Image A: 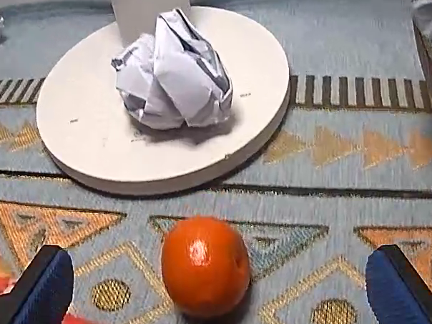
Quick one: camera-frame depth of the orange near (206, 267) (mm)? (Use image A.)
159 millimeters.
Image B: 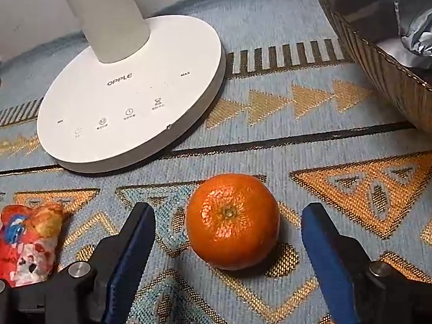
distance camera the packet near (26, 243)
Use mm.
137 millimeters.
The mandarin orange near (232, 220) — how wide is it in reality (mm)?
39 millimeters.
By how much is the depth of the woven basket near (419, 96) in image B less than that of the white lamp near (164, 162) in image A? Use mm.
137 millimeters.
